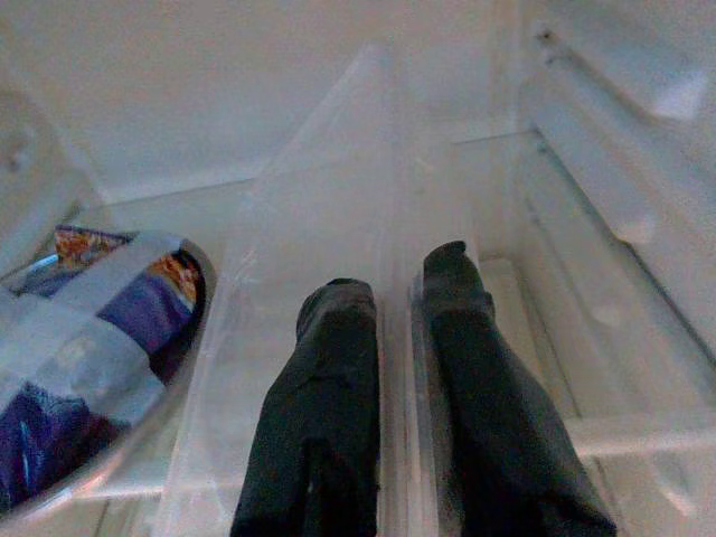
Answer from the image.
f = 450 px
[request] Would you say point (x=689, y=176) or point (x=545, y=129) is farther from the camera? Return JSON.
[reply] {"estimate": "point (x=545, y=129)"}
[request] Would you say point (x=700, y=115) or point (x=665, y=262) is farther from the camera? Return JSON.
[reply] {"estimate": "point (x=665, y=262)"}
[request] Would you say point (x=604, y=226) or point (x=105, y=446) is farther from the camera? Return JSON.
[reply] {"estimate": "point (x=604, y=226)"}
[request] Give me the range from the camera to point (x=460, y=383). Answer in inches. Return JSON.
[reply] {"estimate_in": 2.5}
